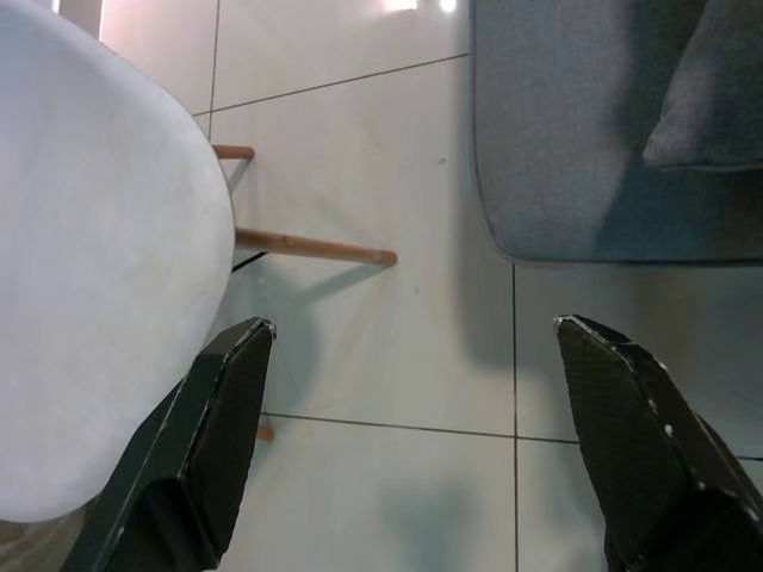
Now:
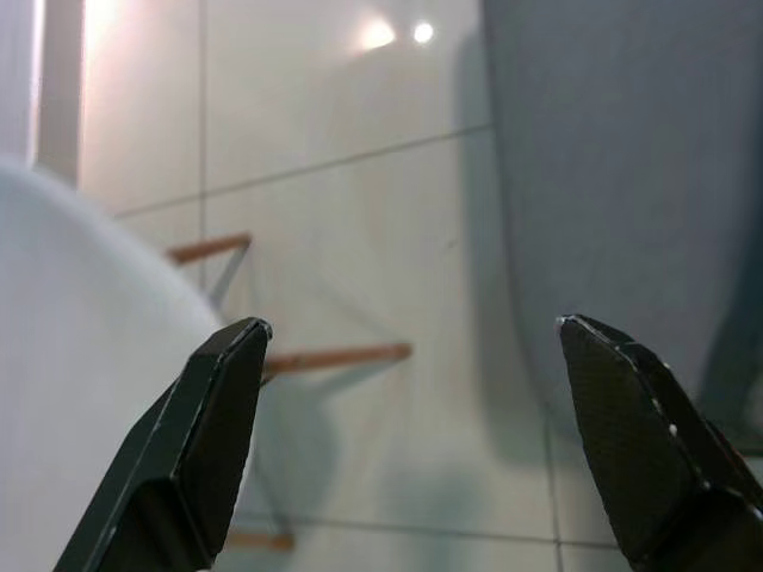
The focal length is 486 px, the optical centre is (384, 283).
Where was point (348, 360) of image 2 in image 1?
[335, 257]
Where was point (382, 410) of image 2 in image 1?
[365, 315]
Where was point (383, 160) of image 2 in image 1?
[386, 81]
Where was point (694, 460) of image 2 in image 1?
on the gripper
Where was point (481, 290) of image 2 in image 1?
[468, 206]
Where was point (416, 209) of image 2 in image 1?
[414, 129]
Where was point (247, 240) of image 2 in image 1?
[250, 153]
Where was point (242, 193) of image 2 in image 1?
[249, 108]
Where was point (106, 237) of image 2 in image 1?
[107, 75]
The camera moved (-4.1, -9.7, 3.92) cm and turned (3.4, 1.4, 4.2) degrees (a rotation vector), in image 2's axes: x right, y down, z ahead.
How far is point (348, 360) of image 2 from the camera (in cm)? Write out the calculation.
Match in image 1: (335, 257)
Lens distortion: small
Without the rotation = (335, 257) rotated by (-3.4, -1.4, -4.2) degrees = (322, 290)
Parallax in y = 290 − 360 = -70 px
Pixels from centre = 290 − 283 = 7 px
Depth = (focal length × move down − pixels from centre × move ahead) ÷ parallax = (486 × (-9.7) − 7 × 3.92) ÷ (-70) = (-4714.2 − 27.44) ÷ (-70) = -4741.64 ÷ (-70) = 67.7 cm
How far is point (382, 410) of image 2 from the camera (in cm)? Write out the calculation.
Match in image 1: (365, 315)
Lens distortion: small
Without the rotation = (365, 315) rotated by (-3.4, -1.4, -4.2) degrees = (356, 346)
Parallax in y = 346 − 410 = -64 px
Pixels from centre = 346 − 283 = 63 px
Depth = (focal length × move down − pixels from centre × move ahead) ÷ parallax = (486 × (-9.7) − 63 × 3.92) ÷ (-64) = (-4714.2 − 246.96) ÷ (-64) = -4961.16 ÷ (-64) = 77.5 cm
